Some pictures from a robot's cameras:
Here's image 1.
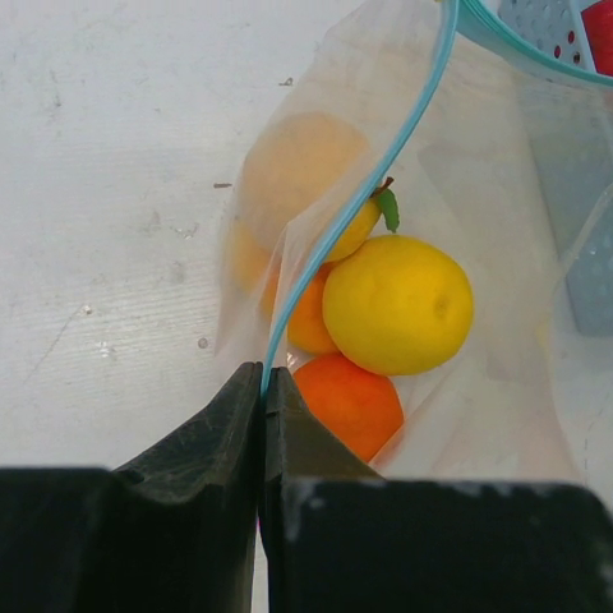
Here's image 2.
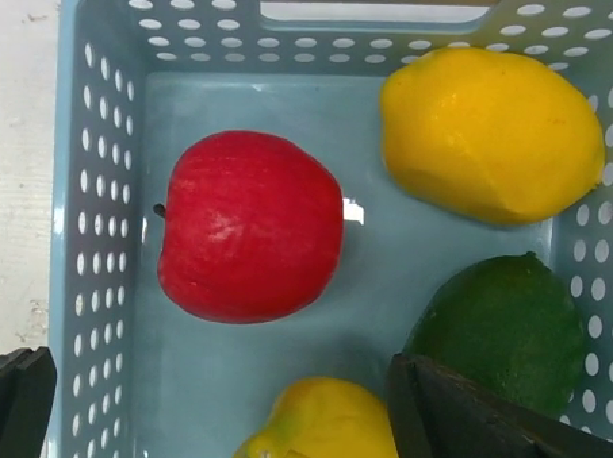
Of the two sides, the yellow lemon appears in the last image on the right.
